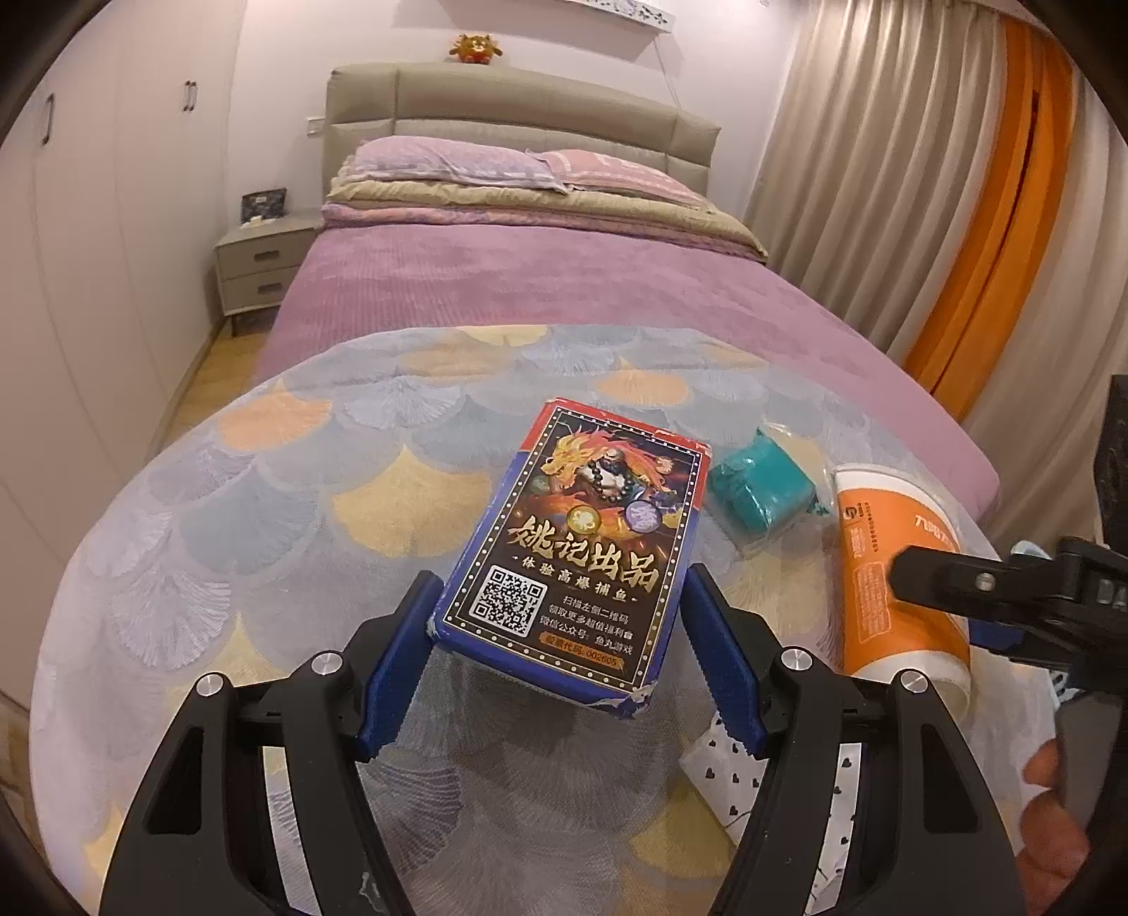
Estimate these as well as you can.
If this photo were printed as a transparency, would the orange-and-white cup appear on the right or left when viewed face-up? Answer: right
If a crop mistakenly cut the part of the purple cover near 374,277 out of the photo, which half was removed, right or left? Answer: left
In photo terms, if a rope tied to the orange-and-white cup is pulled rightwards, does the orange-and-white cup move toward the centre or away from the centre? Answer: away from the centre
